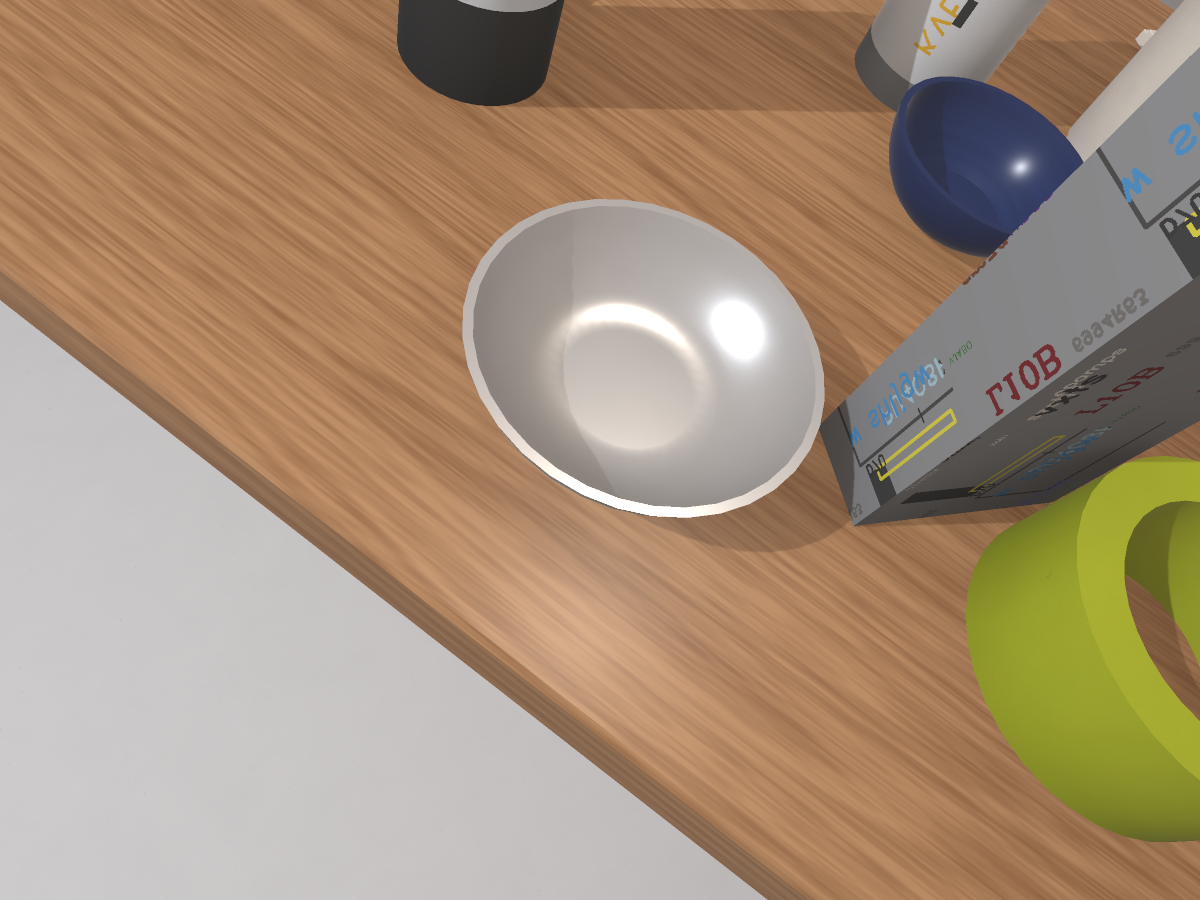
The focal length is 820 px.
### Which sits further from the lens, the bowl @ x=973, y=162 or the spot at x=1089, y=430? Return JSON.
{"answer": "bowl @ x=973, y=162"}

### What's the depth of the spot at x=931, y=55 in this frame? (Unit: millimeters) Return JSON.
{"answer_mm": 359}

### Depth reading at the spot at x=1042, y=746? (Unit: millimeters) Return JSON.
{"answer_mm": 238}

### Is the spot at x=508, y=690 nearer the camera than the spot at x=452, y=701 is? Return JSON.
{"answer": true}

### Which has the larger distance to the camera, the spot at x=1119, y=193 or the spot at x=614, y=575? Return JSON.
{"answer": "spot at x=614, y=575"}

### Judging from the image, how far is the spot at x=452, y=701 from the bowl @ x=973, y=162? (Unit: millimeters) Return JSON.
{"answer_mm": 874}

